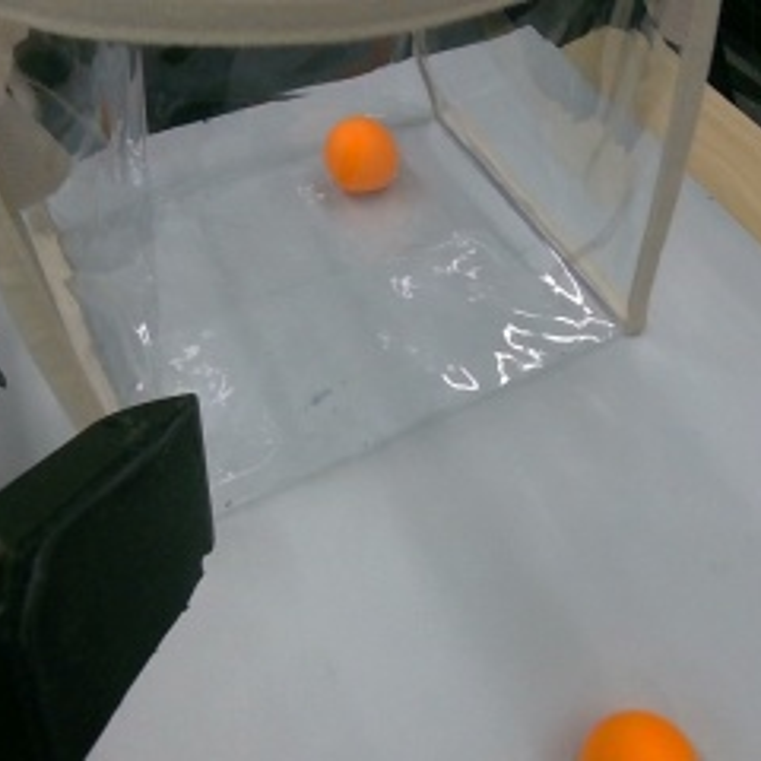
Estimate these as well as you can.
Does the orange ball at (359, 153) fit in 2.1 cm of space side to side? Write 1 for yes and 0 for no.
0
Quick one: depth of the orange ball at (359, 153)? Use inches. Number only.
15.3
